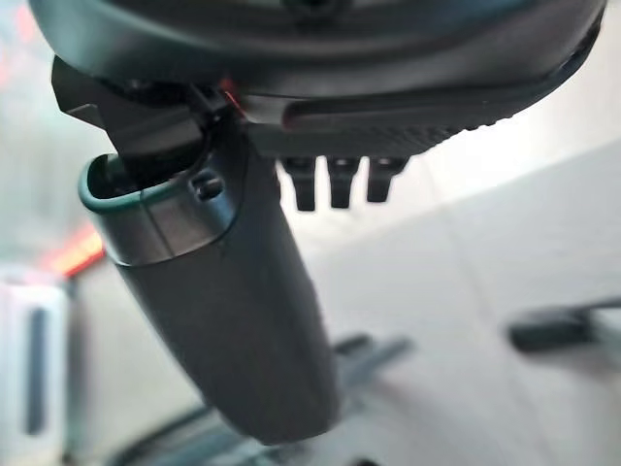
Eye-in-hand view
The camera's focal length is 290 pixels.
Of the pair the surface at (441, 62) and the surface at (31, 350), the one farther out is the surface at (31, 350).
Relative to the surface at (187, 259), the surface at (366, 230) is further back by 57.2 centimetres.
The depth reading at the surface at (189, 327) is 6.4 centimetres.
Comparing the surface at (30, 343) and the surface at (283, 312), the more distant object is the surface at (30, 343).
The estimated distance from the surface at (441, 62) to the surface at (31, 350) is 139.0 centimetres.
